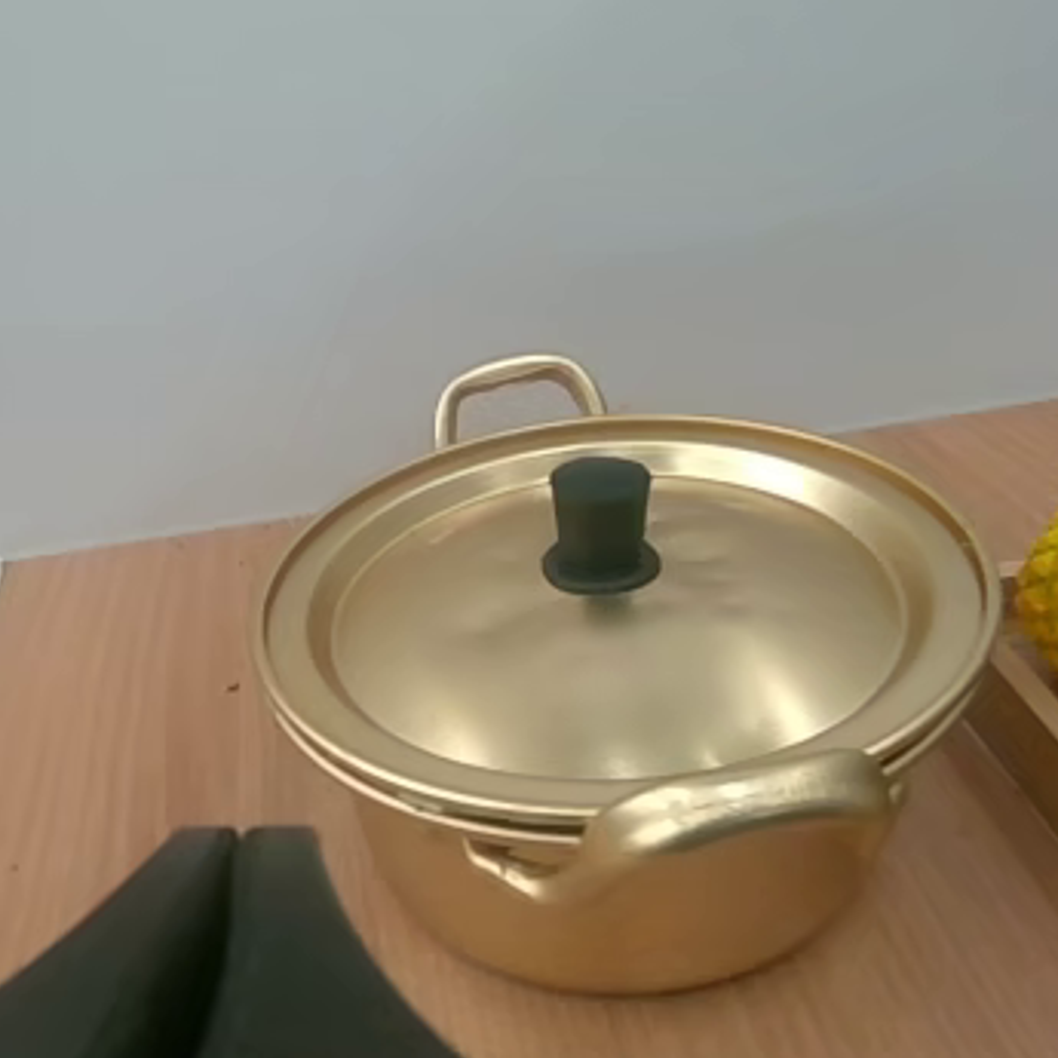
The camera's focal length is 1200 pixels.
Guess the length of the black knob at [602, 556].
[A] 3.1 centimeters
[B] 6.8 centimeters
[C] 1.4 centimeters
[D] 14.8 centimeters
[A] 3.1 centimeters
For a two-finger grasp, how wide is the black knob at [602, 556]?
2.0 centimeters.
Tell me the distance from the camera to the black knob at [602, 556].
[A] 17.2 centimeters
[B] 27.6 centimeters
[B] 27.6 centimeters
